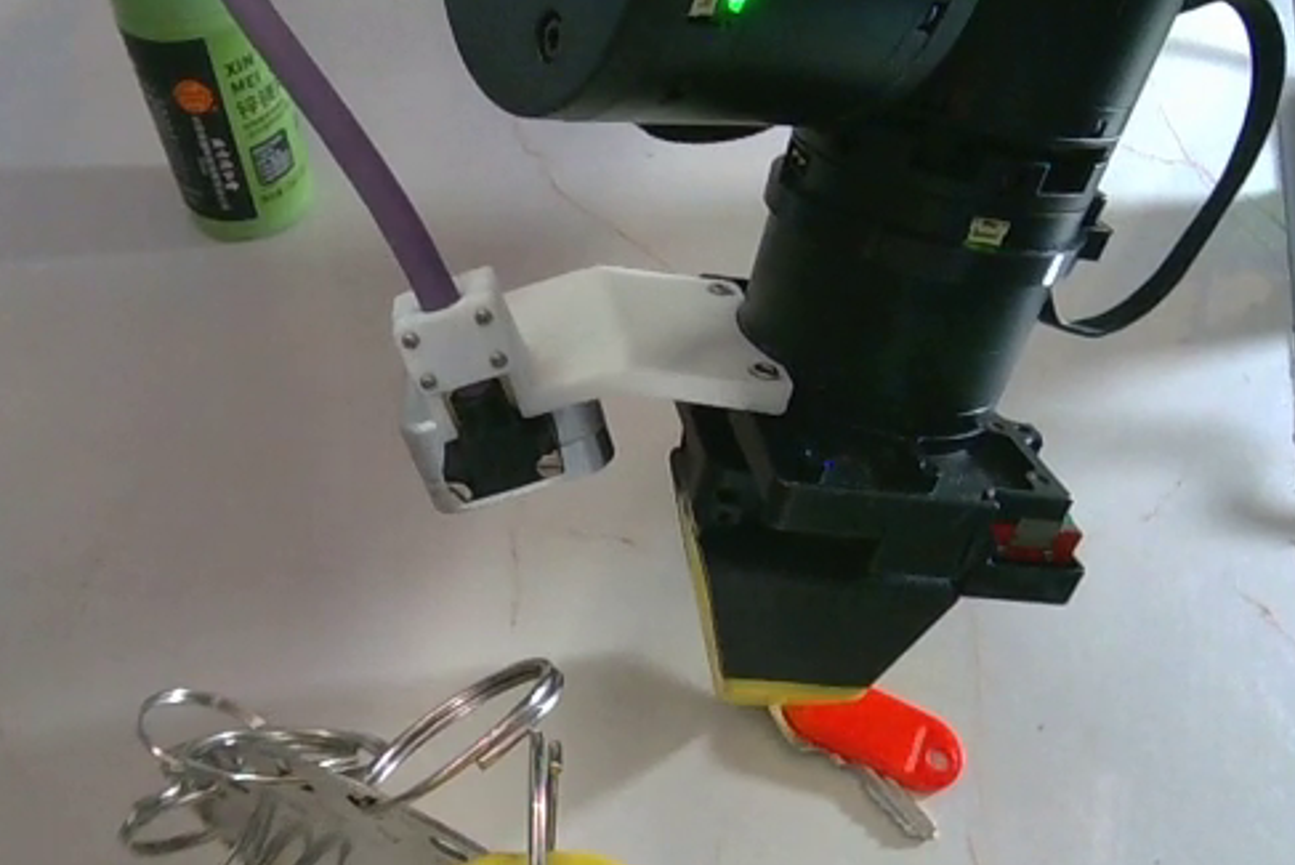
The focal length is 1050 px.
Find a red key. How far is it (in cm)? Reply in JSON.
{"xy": [884, 735], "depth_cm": 26.9}
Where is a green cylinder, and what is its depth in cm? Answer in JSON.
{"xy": [230, 126], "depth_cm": 35.9}
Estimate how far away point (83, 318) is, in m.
0.379
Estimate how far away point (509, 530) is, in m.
0.321
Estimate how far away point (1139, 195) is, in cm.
39.6
